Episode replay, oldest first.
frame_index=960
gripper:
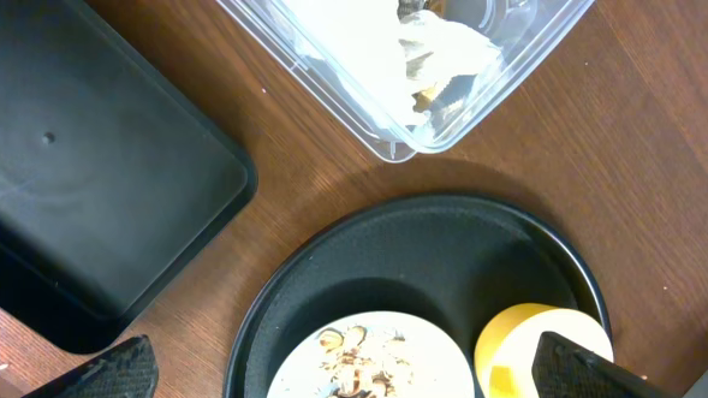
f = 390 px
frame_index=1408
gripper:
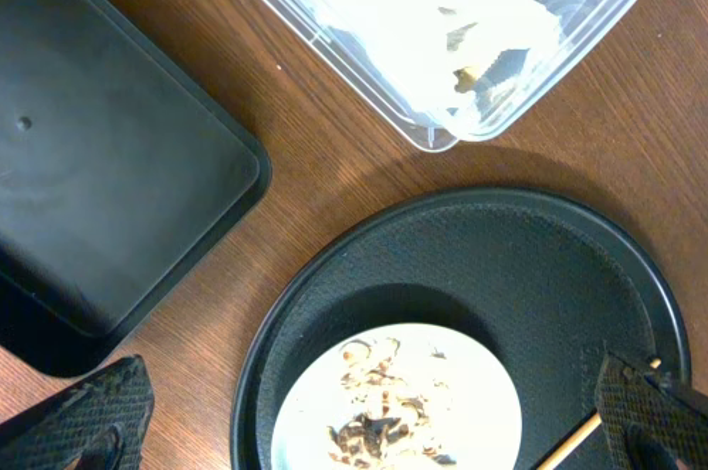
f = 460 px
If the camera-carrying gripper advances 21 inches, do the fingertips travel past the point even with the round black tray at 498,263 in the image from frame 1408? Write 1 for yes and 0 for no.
1
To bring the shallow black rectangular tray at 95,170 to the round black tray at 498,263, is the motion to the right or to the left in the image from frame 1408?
Right
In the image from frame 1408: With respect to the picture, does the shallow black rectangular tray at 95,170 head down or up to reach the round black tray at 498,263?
Down
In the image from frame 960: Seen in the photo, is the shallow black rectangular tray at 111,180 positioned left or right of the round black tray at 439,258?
Left
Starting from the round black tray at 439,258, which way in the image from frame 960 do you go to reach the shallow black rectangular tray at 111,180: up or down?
Up
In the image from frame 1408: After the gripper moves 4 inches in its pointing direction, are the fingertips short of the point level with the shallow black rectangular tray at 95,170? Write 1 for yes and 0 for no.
1
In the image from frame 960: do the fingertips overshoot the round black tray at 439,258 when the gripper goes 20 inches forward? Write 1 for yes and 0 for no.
1
